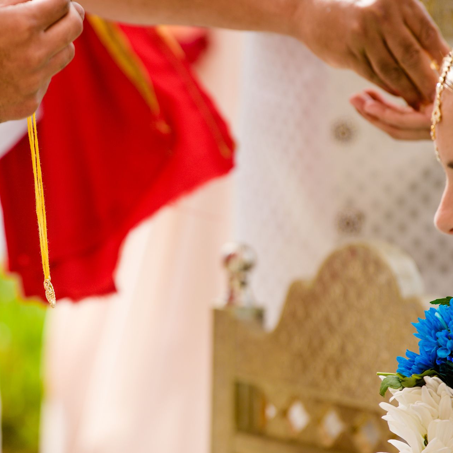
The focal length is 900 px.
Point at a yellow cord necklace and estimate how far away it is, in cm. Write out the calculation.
Pixel: (40, 208)
Opposite edges: (30, 116), (51, 306)
Size in pixels = √((51 − 30)² + (306 − 116)²) = 191 px
Physical size ≈ 21.5 cm
Depth = focal length × physical size / size in pixels = 900 × 21.5 / 191 = 101.3 cm
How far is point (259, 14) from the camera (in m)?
1.25
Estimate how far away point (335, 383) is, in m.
1.33
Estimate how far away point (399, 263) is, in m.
1.25
